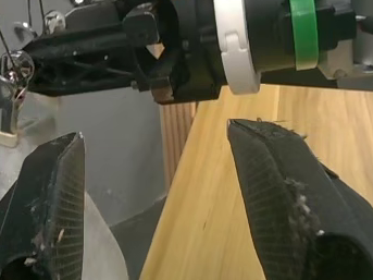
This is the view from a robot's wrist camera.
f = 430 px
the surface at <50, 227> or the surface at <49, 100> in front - the surface at <50, 227>
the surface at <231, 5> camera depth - 6 inches
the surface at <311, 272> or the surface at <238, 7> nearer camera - the surface at <311, 272>
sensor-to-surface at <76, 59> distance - 7 inches
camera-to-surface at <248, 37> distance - 6 inches
